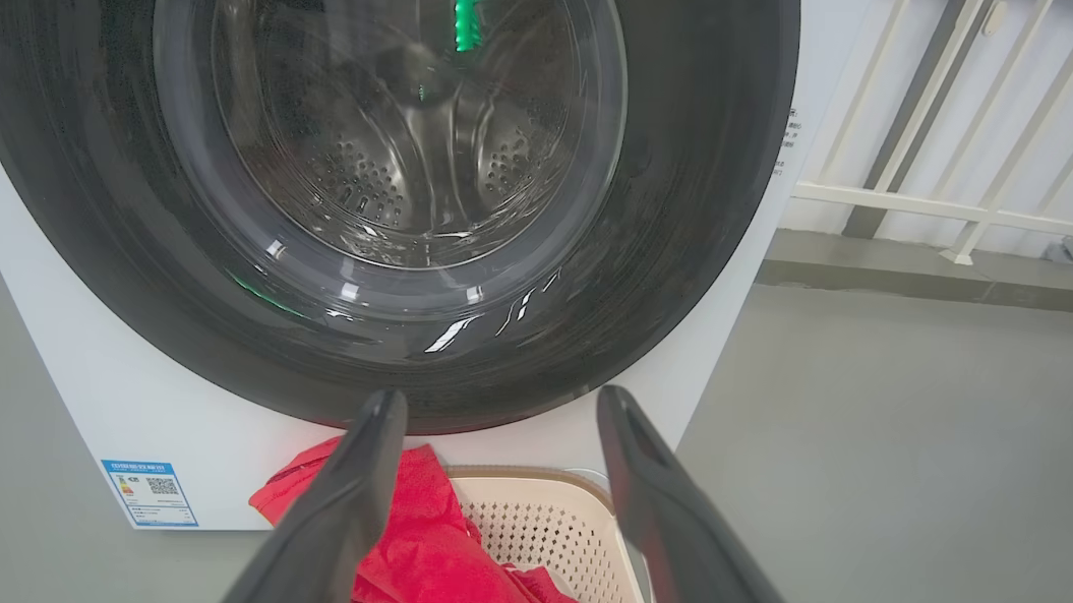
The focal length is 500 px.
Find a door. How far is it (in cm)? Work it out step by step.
Location: (683, 201)
Edges: (20, 200), (760, 200)
Apparent size = 760 - 20 = 740 px
True size ≈ 46.8 cm
Distance from the camera = focal length × true size / apparent size = 500 × 46.8 / 740 = 31.6 cm
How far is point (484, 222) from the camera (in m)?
0.41
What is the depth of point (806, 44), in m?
0.31
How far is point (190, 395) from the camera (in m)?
0.42
